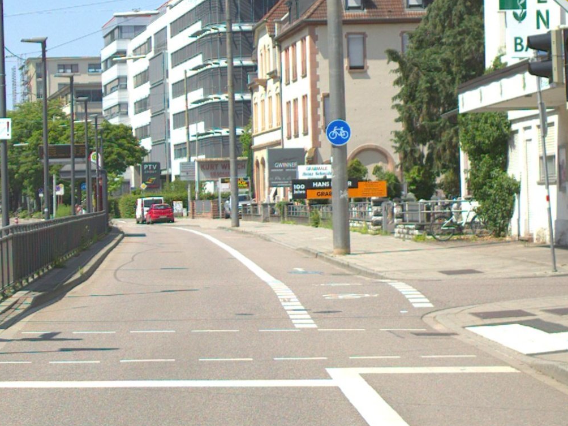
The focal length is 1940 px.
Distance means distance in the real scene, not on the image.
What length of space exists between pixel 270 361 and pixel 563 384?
10.2 feet

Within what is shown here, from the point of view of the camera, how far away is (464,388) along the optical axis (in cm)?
1586

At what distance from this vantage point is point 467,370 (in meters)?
17.6

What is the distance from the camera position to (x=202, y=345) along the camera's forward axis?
20.1 meters

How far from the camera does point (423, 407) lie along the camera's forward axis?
1447 centimetres

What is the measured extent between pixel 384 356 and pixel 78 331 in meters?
4.61

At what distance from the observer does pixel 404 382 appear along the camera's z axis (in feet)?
54.0

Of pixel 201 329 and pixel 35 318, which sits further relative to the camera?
pixel 35 318

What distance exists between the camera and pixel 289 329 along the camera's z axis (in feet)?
74.0

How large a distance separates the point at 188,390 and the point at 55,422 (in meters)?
2.27

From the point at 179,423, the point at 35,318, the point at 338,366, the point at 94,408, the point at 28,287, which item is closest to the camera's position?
the point at 179,423

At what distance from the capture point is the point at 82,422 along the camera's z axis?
44.6ft

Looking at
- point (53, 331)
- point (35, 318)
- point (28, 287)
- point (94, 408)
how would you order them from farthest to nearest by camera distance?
1. point (28, 287)
2. point (35, 318)
3. point (53, 331)
4. point (94, 408)

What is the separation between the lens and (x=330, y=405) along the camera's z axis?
1468cm

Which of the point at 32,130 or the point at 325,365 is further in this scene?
the point at 32,130

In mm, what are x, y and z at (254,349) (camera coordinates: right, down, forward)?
(-303, 1385, 19839)

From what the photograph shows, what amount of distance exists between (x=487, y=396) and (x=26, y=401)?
3.63 meters

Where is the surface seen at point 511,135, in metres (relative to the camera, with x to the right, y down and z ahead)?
(5.74, -1.95, 49.43)

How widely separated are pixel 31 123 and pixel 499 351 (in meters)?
11.2

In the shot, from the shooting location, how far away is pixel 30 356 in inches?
739

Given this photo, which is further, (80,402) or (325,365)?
(325,365)

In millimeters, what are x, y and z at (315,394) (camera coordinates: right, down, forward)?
(254, 1443, 15521)

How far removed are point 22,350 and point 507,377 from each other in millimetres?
5267
